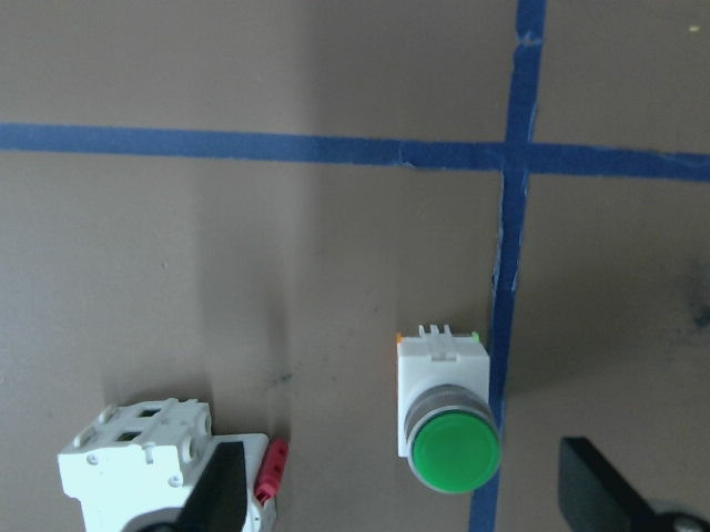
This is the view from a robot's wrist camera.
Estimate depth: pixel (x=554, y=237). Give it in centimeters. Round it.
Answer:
19
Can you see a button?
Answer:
yes
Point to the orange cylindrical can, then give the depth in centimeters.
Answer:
no orange cylindrical can visible
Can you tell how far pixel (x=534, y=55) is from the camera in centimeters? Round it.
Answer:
18
